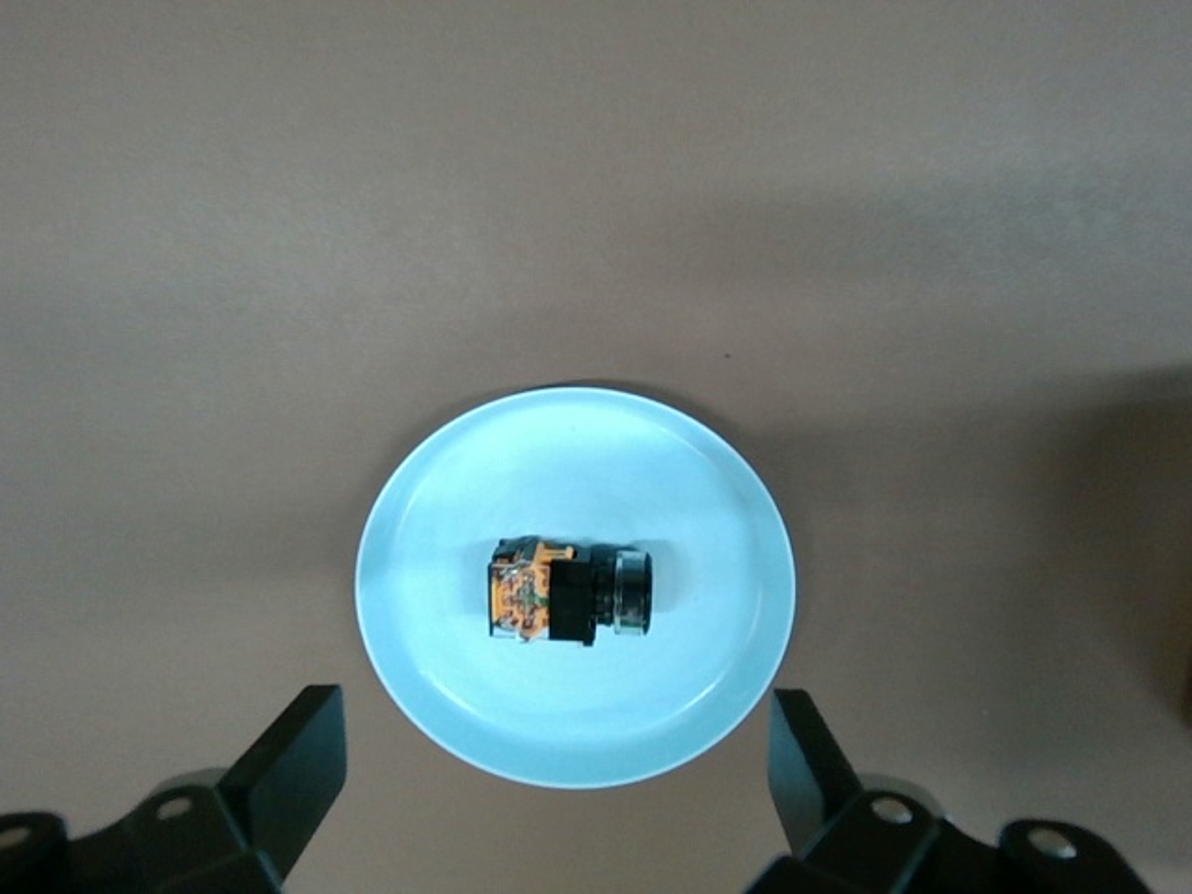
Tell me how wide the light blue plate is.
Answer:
I'd put it at 7.3in.
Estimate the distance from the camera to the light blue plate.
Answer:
12.1in.
